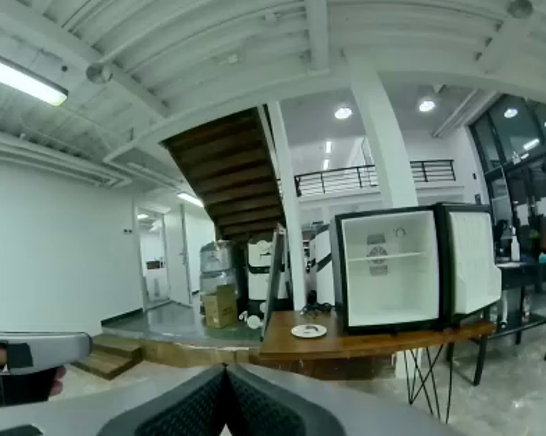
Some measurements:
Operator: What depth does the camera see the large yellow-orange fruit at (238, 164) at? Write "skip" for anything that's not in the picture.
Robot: skip
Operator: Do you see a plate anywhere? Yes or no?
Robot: yes
